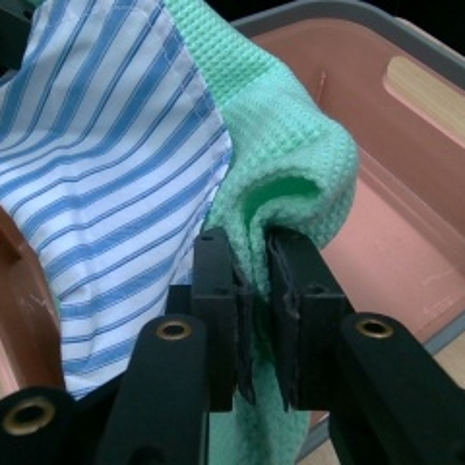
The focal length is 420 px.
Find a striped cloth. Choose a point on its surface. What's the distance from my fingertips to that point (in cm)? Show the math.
Where the fingertips would meet: at (247, 256), depth: about 11.2 cm
Striped cloth: at (90, 138), depth: about 13.9 cm
Forward = object depth - fingertip depth = 13.9 - 11.2 = 2.7 cm
Right of the fingertips: about -5.0 cm
Down from the fingertips: about -3.8 cm
Straight-line distance = sqrt(forward^2 + right^2 + down^2) = sqrt(2.7^2 + (-5.0)^2 + (-3.8)^2) = 6.8 cm
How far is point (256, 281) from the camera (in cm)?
9.4
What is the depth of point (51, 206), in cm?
12.5
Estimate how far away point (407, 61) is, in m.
0.25
